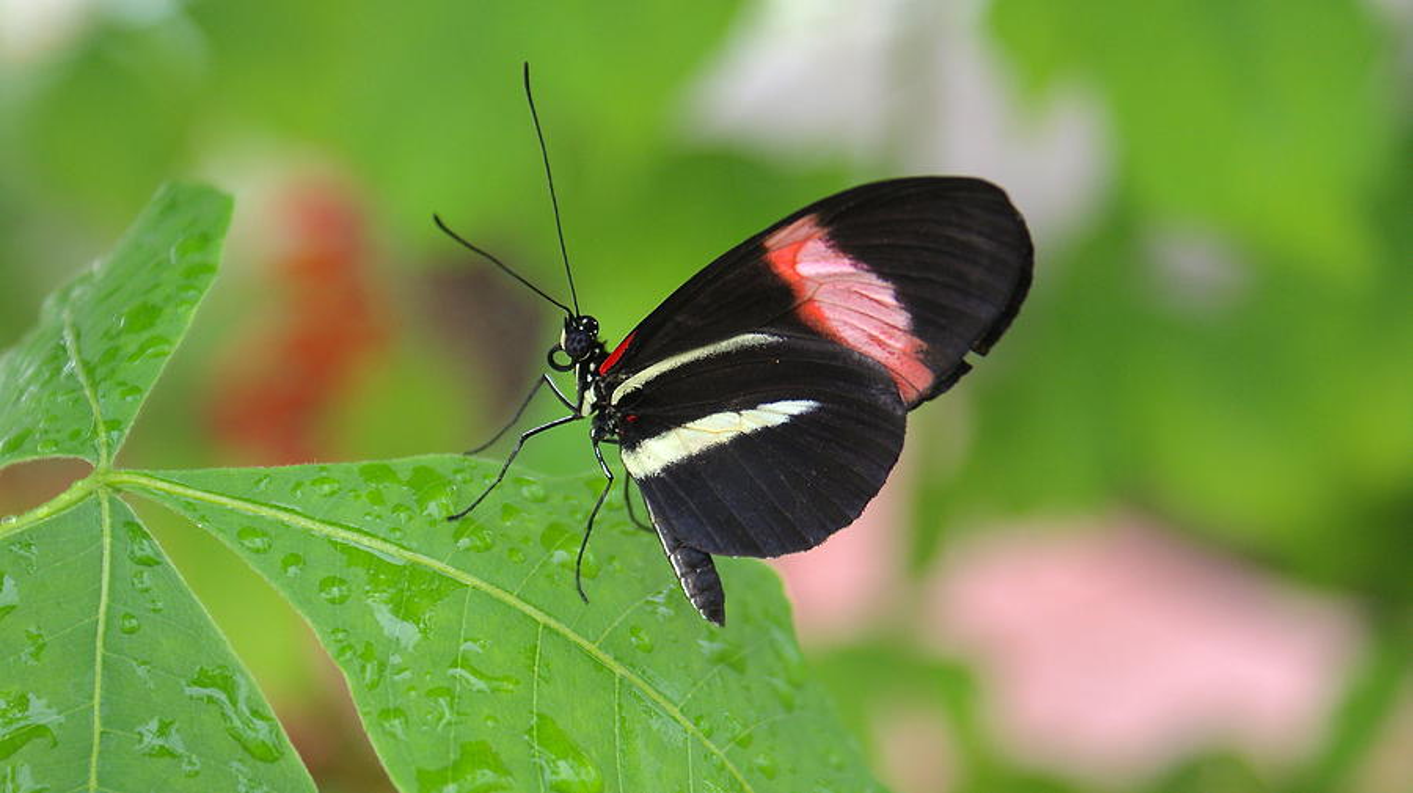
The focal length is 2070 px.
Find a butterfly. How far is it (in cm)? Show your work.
Location: (790, 365)
Endpoints: (456, 515), (1016, 214)
Size in the image = sqrt((1016 - 456)**2 + (515 - 214)**2) = 636 px
True size ~ 5.2 cm
Depth = focal length * true size / size in the image = 2070 * 5.2 / 636 = 16.9 cm
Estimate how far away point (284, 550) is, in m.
0.141
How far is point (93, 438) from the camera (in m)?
0.144
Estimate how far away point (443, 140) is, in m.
0.230
